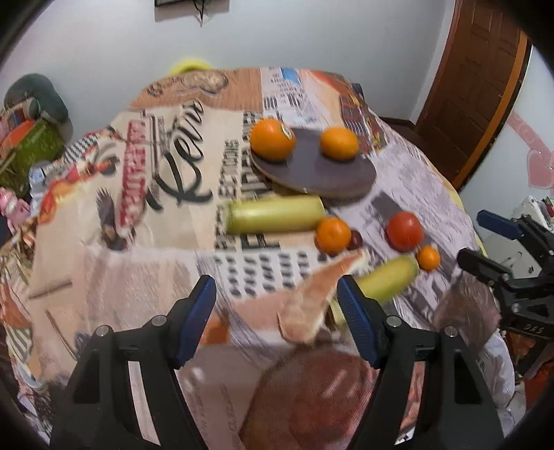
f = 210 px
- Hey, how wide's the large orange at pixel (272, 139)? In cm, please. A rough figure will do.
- 6cm
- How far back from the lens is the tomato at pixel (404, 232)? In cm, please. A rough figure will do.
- 22cm
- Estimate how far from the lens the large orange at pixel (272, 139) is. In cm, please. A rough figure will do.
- 27cm
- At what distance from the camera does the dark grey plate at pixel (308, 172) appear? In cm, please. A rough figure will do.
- 30cm
